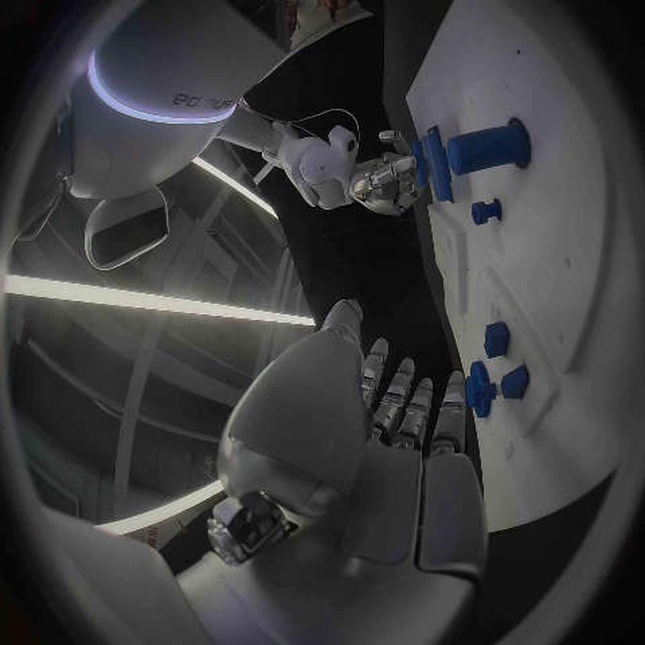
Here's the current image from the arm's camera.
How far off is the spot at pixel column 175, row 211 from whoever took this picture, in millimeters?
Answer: 1791
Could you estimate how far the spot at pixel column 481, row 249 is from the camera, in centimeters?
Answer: 13.4
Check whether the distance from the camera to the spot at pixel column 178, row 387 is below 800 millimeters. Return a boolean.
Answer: false
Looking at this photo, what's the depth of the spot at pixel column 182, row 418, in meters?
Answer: 1.750
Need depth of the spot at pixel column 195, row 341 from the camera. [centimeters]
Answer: 200.4
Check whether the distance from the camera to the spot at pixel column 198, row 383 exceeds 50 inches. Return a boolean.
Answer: true
